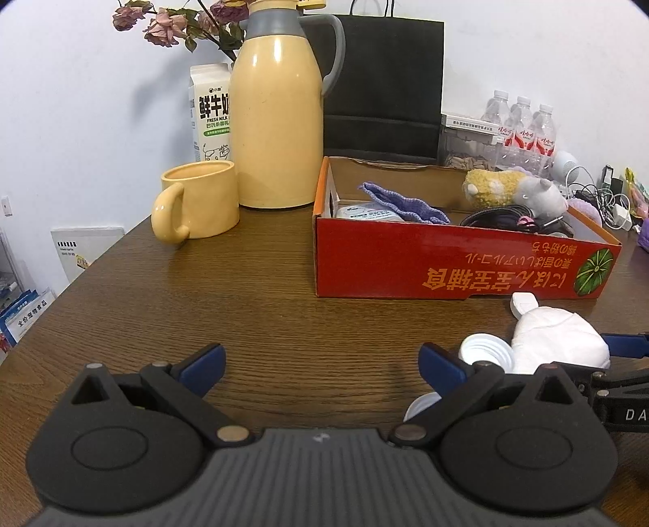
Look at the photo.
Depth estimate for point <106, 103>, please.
572 mm

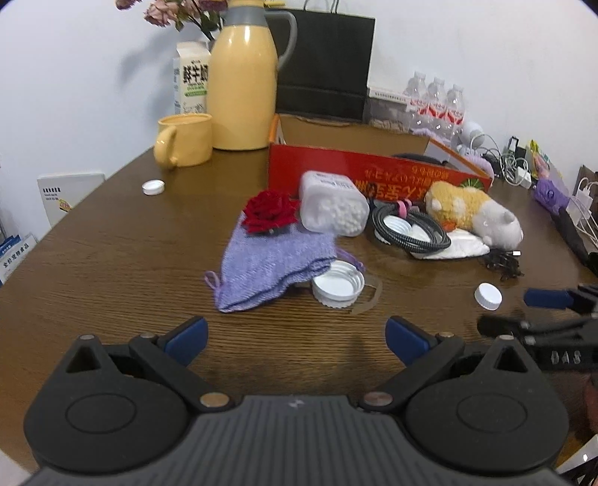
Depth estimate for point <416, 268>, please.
258 mm

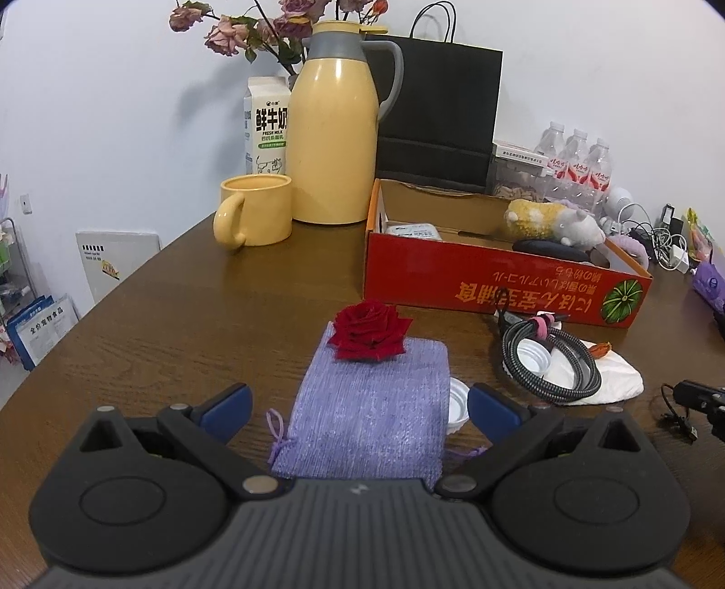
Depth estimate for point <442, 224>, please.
503 mm

